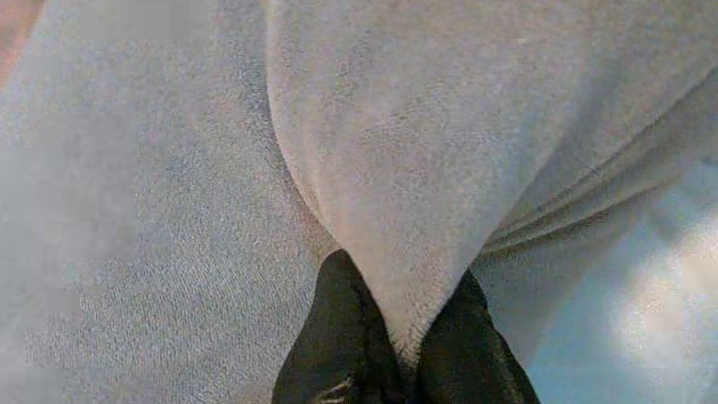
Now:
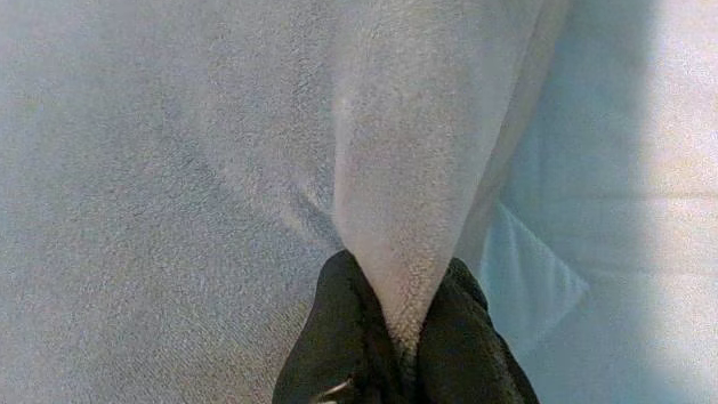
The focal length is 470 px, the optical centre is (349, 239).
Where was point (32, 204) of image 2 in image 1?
out of view
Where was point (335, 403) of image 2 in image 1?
on the gripper
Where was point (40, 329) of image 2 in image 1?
out of view
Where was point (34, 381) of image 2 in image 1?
out of view
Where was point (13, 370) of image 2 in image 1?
out of view
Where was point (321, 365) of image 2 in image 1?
on the gripper
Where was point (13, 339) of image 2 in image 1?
out of view
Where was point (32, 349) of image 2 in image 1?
out of view
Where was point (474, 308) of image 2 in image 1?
on the gripper
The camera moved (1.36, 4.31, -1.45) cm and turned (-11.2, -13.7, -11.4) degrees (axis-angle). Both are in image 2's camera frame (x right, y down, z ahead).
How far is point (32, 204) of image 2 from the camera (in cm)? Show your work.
In image 1: out of view, so can't triangulate
Estimated depth ≈ 12.7 cm
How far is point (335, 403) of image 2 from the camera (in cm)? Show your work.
In image 1: it moves with the camera, so can't triangulate
Estimated depth ≈ 6.1 cm
